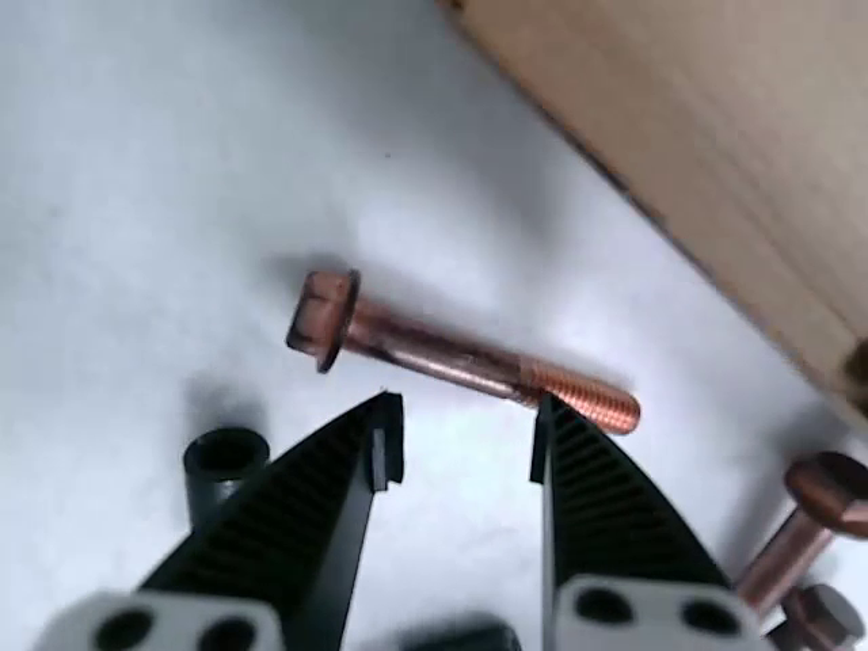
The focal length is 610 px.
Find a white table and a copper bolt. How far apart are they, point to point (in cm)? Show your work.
White table: at (151, 151), depth ≈ 11.4 cm
Copper bolt: at (461, 356), depth ≈ 12.5 cm
Difference across the image ≈ 7.0 cm
Depth difference = 12.5 − 11.4 = 1.1 cm
Straight-line distance = √(difference across the image² + depth difference²) = √(7.0² + 1.1²) = 7.1 cm
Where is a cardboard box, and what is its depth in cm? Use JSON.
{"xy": [705, 163], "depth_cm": 11.0}
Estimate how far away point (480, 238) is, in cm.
12.0
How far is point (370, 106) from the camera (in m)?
0.11
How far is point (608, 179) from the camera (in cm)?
11.4
